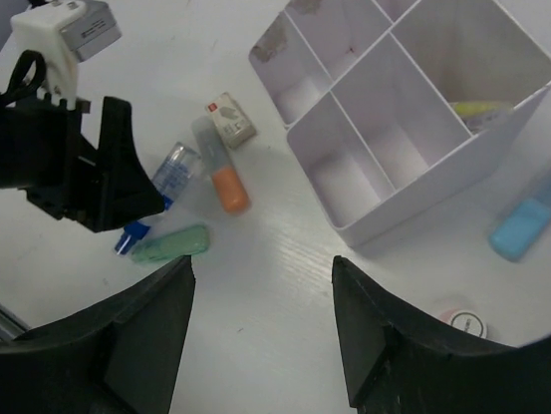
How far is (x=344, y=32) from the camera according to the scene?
36.8cm

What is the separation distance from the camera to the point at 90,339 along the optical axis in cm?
7.1

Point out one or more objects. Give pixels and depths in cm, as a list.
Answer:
- blue highlighter (537,213): 29.0 cm
- white box (427,194): 28.3 cm

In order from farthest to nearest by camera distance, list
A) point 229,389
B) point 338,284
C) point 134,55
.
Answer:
point 134,55 > point 229,389 > point 338,284

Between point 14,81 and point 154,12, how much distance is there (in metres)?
0.305

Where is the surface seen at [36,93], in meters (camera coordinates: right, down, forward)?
(-0.164, -0.078, 0.268)

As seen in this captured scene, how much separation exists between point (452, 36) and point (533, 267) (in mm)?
181

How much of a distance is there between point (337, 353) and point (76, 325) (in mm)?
270

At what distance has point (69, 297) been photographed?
16.45 inches

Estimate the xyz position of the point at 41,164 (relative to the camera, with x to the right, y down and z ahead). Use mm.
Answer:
(-161, -29, 268)

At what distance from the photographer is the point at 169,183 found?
40.2 centimetres

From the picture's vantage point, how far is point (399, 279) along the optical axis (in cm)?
31.9

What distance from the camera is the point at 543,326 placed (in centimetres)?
27.8

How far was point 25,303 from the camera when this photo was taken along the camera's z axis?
435mm

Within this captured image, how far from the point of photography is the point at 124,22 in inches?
20.78

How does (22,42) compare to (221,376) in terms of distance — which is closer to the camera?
(22,42)

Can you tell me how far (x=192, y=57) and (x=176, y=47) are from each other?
0.031m

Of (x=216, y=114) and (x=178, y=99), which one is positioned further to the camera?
(x=178, y=99)
